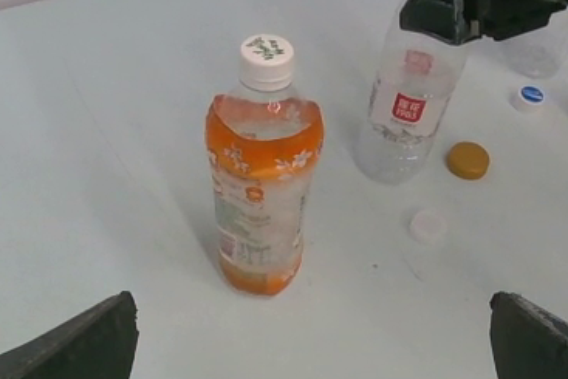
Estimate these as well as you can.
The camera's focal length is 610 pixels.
- Reading the image line by line, starting at the top like a page of text, which of the bottle at pixel (263, 132) or the small white cap at pixel (429, 228) comes earlier?
= the bottle
- From the camera's view, which side of the bottle at pixel (263, 132) should you push, right or left, to slide it toward the small white cap at pixel (429, 228)?
= left
- If a tape measure were stretched from the bottle at pixel (263, 132) to the small white cap at pixel (429, 228), which way would it unroll in the image, left or right?
= right
- Suppose someone insists the bottle at pixel (263, 132) is not closer to the camera than the small white cap at pixel (429, 228). Are they wrong or right?
= wrong
